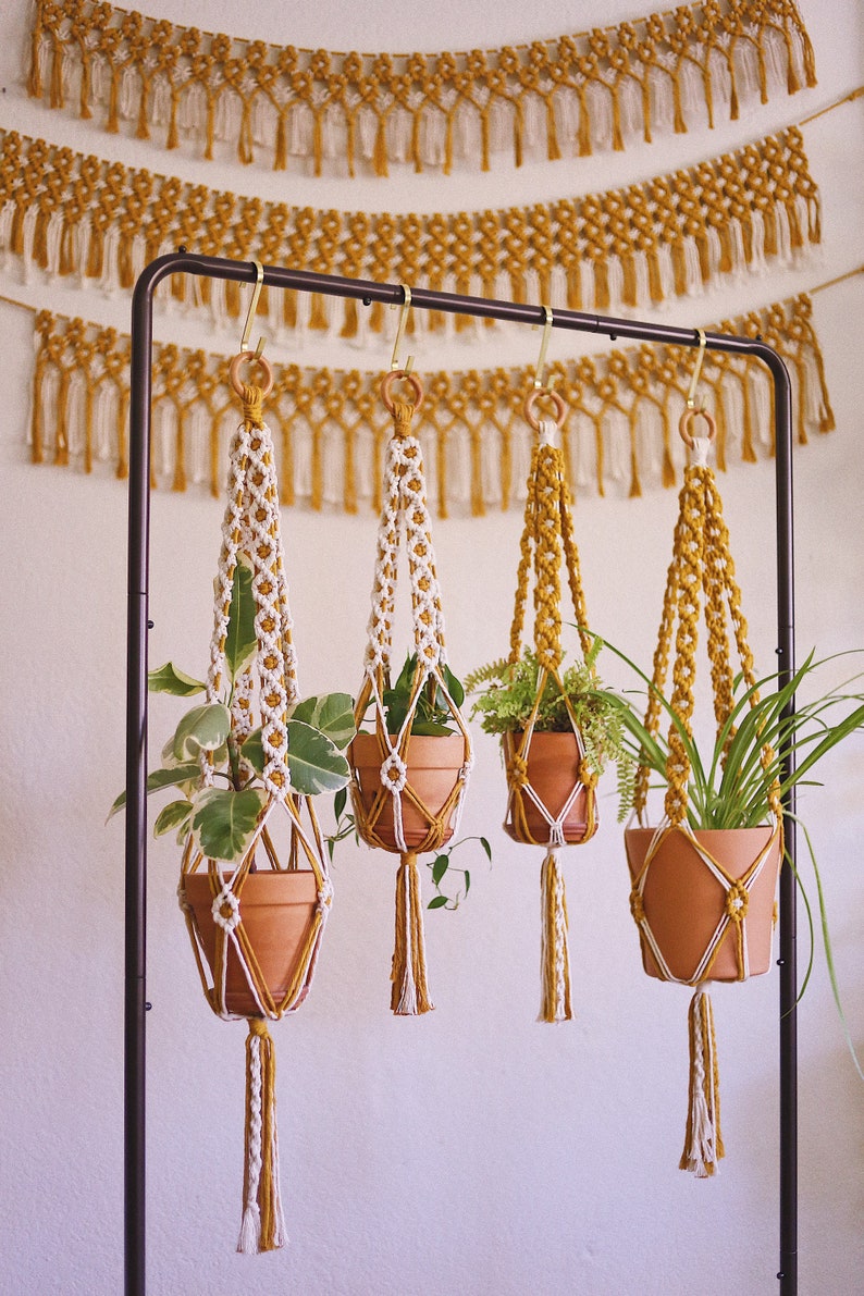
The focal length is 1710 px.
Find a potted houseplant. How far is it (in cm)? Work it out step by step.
Location: (244, 806)
Edges: (239, 562), (256, 1009)
Apparent size = sqrt((256 - 239)**2 + (1009 - 562)**2) = 447 px
Actual size ~ 43.3 cm
Distance from the camera = focal length * actual size / apparent size = 1710 * 43.3 / 447 = 165.6 cm
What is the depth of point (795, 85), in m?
2.409
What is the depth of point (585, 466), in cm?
237.4
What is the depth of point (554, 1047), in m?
2.312
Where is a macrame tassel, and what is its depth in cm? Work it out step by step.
Location: (260, 1150)
Edges: (258, 1017), (260, 1250)
Apparent size = sqrt((260 - 258)**2 + (1250 - 1017)**2) = 233 px
Actual size ~ 22.1 cm
Distance from the camera = focal length * actual size / apparent size = 1710 * 22.1 / 233 = 162.2 cm
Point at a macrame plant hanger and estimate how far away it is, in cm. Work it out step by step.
Location: (296, 888)
Edges: (250, 311), (257, 1250)
Apparent size = sqrt((257 - 250)**2 + (1250 - 311)**2) = 939 px
Actual size ~ 90.7 cm
Distance from the camera = focal length * actual size / apparent size = 1710 * 90.7 / 939 = 165.2 cm
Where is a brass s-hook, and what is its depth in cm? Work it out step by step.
Location: (252, 311)
Edges: (246, 350), (258, 260)
Apparent size = sqrt((258 - 246)**2 + (350 - 260)**2) = 91 px
Actual size ~ 9.1 cm
Distance from the camera = focal length * actual size / apparent size = 1710 * 9.1 / 91 = 171.0 cm
